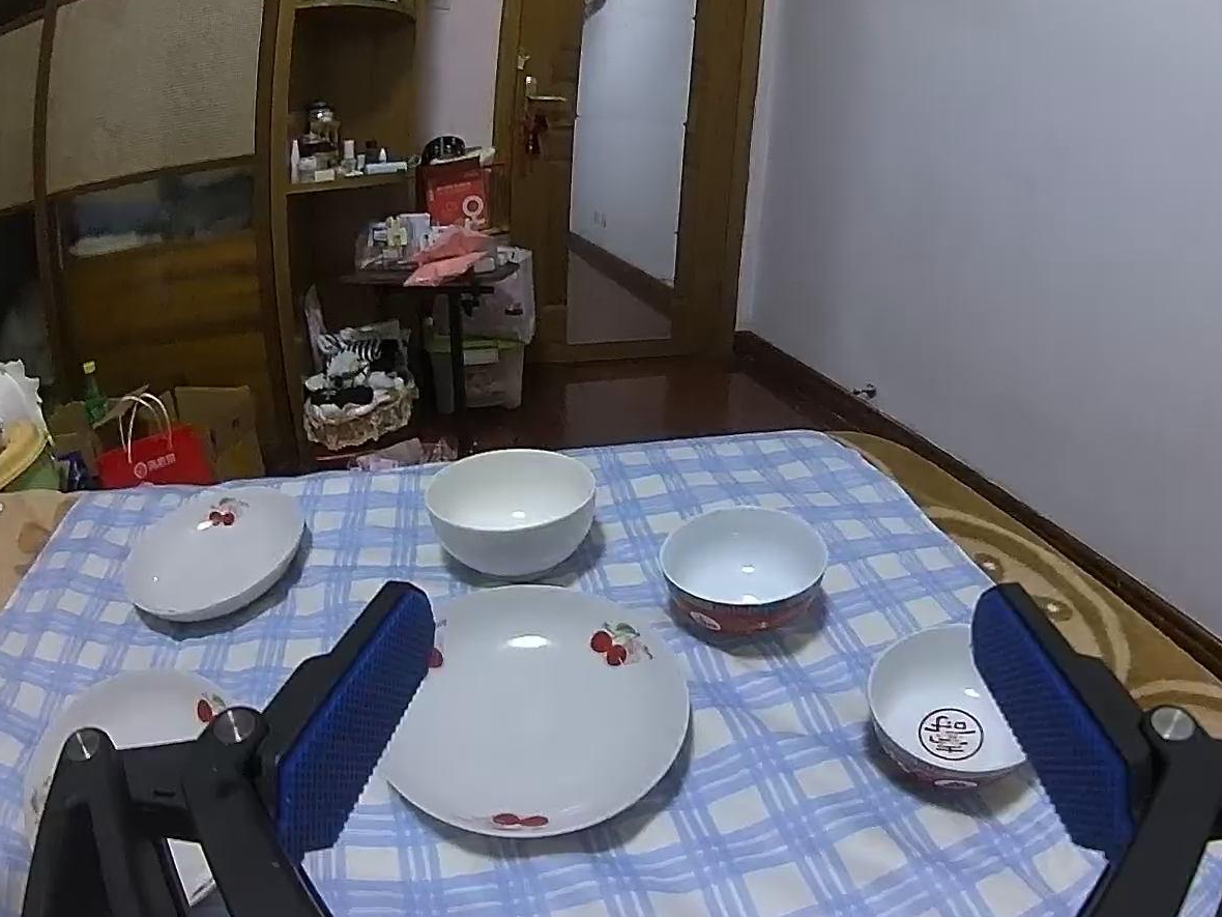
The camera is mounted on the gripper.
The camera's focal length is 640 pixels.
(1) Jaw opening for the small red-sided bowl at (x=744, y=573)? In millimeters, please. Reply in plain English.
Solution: The width of the small red-sided bowl at (x=744, y=573) is 111 mm.
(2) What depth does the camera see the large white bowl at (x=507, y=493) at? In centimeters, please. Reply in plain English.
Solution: The z-distance from the camera to the large white bowl at (x=507, y=493) is 52 cm.
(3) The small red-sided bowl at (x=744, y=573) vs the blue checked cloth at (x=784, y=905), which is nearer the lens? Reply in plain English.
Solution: Of the small red-sided bowl at (x=744, y=573) and the blue checked cloth at (x=784, y=905), the lower depth value goes to the blue checked cloth.
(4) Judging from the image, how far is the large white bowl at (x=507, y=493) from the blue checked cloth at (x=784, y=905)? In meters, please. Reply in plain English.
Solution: The Euclidean distance from the large white bowl at (x=507, y=493) to the blue checked cloth at (x=784, y=905) measures 0.39 m.
